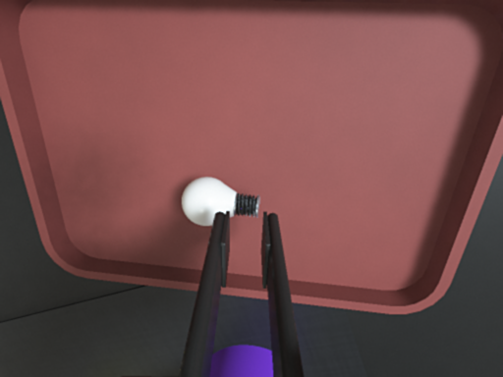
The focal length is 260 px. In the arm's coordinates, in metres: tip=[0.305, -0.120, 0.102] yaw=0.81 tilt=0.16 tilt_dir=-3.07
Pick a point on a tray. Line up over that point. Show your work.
Tray: at (267, 119)
Going straight down, the gripper lands at: (251, 208)
Gap right in the image ≈ 0.006 m
Gap up in the image ≈ 0.049 m
Image right, in the arm's axes = (cos(yaw), sin(yaw)) = (cos(0.81), sin(0.81)) = (0.689, 0.724)
Image up, in the arm's axes = (-sin(yaw), cos(yaw)) = (-0.724, 0.689)
Move = gap right · image right + gap up · image up = 0.006 · (0.689, 0.724) + 0.049 · (-0.724, 0.689) = (-0.031, 0.038) m
Goal = tip + move = (0.305, -0.120) + (-0.031, 0.038) = (0.274, -0.082) m
Distance to move = √((-0.031)² + 0.038²) = 0.049 m
Lined up before moving (within 0.02 m)? 0.049 ≥ 0.02, so no
